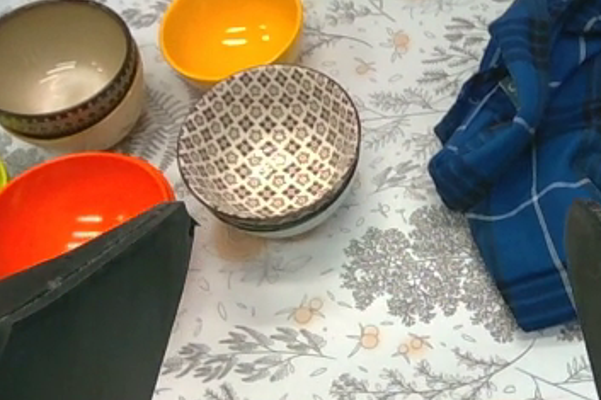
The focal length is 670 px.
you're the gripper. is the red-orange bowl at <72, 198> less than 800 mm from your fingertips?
Yes
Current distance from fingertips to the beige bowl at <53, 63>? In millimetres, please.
444
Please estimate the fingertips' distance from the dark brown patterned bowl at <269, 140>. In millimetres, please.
337
